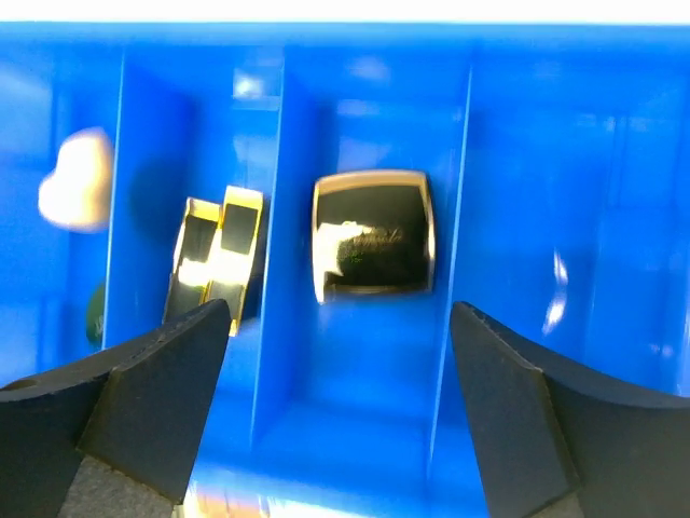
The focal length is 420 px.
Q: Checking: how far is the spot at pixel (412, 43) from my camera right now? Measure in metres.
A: From the lens, the spot at pixel (412, 43) is about 0.165 m away.
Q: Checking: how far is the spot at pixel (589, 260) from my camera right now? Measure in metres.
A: From the lens, the spot at pixel (589, 260) is about 0.224 m away.
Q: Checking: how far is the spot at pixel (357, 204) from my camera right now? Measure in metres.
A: From the lens, the spot at pixel (357, 204) is about 0.215 m away.
